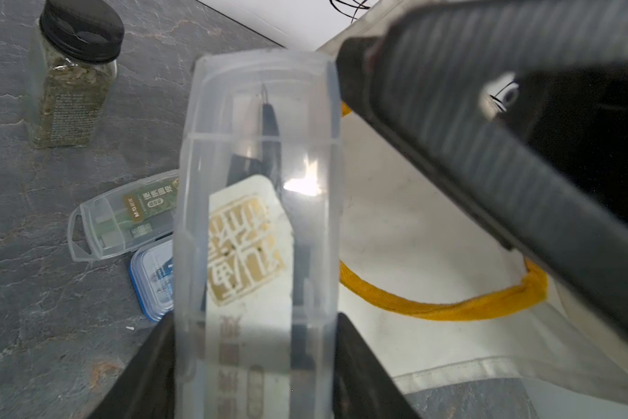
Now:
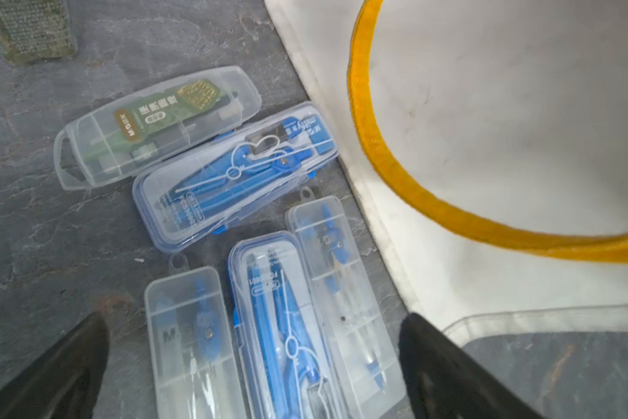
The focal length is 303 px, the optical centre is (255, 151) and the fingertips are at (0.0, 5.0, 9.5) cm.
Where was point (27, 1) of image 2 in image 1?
[80, 108]
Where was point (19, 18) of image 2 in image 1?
[66, 118]
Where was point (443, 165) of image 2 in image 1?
[361, 254]
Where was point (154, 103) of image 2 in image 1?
[154, 190]
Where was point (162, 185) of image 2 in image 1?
[157, 260]
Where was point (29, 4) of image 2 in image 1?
[79, 110]
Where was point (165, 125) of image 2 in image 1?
[162, 209]
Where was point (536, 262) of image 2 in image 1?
[423, 328]
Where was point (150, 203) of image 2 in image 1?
[145, 275]
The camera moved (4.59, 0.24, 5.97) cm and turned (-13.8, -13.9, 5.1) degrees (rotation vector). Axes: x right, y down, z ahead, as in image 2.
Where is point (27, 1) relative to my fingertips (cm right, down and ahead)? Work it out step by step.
In image 1: (80, 108)
Lens distortion: small
With the camera's turn undone = (80, 108) rotated by (13.8, 13.9, -5.1) degrees = (155, 50)
Parallax in x = 155 − 27 = 128 px
Pixels from centre = 155 − 255 = -100 px
Depth = (focal length × move right − pixels from centre × move ahead) ÷ parallax = (303 × 4.59 − (-100) × 5.97) ÷ 128 = (1390.77 − (-597)) ÷ 128 = 1987.77 ÷ 128 = 15.5 cm
Right of the camera ≈ -11.7 cm
Down from the camera ≈ -7.2 cm
From the fingertips = (right, down, depth) − fingertips = (-11.7, -7.2, 15.5) − (0.0, 5.0, 9.5) = (-11.7, -12.2, 6.0) cm
Between the fingers? no
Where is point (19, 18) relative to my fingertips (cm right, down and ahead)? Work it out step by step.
In image 1: (66, 118)
Lens distortion: small
With the camera's turn undone = (66, 118) rotated by (13.8, 13.9, -5.1) degrees = (145, 62)
Parallax in x = 145 − 19 = 126 px
Pixels from centre = 145 − 255 = -110 px
Depth = (focal length × move right − pixels from centre × move ahead) ÷ parallax = (303 × 4.59 − (-110) × 5.97) ÷ 126 = (1390.77 − (-656.7)) ÷ 126 = 2047.47 ÷ 126 = 16.2 cm
Right of the camera ≈ -12.6 cm
Down from the camera ≈ -6.7 cm
From the fingertips = (right, down, depth) − fingertips = (-12.6, -6.7, 16.2) − (0.0, 5.0, 9.5) = (-12.6, -11.7, 6.7) cm
Between the fingers? no
